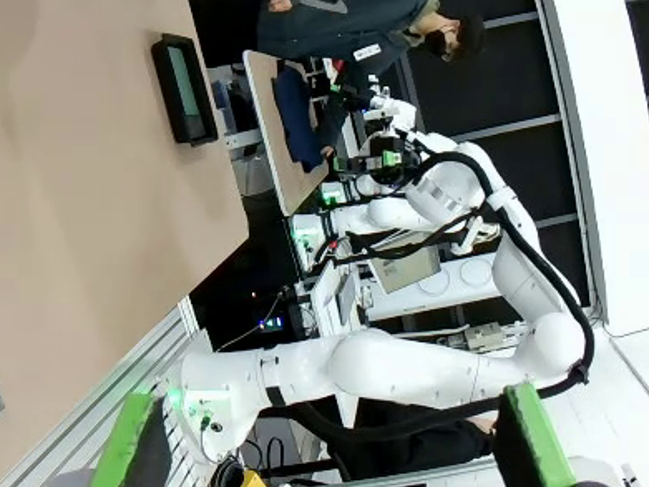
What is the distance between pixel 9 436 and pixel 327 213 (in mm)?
1781

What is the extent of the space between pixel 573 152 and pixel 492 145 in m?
0.67

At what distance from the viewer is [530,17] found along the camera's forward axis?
4.35m

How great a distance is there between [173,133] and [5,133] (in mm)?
423

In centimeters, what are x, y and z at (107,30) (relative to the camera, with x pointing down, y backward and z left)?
(-28.8, -75.0, 29.8)

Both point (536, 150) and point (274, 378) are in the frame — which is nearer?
point (274, 378)

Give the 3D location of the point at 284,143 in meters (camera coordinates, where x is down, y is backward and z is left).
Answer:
(-0.362, -2.165, 0.145)

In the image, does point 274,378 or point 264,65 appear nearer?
point 274,378

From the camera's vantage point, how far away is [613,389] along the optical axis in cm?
393.5

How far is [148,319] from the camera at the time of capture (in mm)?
725

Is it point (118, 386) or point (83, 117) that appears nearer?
point (83, 117)

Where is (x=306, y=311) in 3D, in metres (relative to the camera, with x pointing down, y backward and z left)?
(0.241, -2.120, 0.065)

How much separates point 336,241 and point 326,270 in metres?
0.18

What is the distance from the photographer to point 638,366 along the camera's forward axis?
4.09m

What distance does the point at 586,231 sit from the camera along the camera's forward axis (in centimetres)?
470.7

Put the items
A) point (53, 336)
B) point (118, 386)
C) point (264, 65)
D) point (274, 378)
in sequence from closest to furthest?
point (53, 336) < point (118, 386) < point (274, 378) < point (264, 65)

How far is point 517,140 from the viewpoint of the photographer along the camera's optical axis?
15.342 feet

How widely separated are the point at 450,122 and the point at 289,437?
2963 millimetres

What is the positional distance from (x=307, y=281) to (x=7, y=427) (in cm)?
172.1

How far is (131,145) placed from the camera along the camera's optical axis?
777 mm

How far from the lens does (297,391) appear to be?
1.05m

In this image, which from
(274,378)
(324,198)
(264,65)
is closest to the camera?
(274,378)

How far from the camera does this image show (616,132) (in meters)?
4.28
